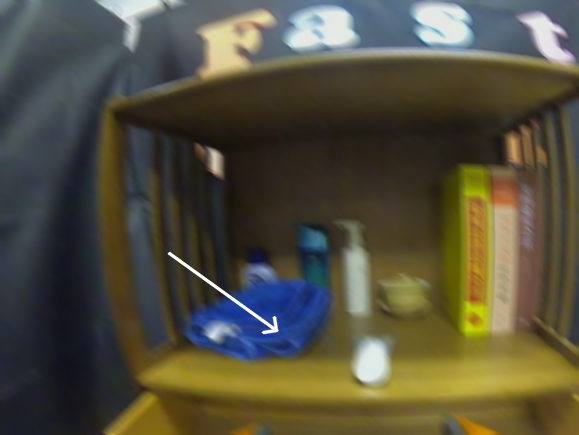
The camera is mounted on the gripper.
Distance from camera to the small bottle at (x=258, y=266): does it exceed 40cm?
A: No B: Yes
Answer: B
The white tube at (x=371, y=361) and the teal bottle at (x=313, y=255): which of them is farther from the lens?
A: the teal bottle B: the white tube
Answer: A
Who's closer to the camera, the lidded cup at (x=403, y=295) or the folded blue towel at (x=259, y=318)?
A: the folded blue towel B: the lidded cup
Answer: A
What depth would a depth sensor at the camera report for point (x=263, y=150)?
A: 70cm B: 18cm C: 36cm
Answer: A
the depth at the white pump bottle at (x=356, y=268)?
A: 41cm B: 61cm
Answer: B
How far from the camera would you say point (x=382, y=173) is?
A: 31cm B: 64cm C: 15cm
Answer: B
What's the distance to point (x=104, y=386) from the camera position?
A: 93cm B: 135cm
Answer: A
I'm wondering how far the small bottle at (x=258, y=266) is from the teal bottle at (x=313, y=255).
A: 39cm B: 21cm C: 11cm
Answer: C
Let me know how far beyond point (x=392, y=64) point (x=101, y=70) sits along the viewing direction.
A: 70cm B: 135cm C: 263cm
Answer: A
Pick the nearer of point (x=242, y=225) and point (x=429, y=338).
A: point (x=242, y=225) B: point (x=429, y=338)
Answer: B
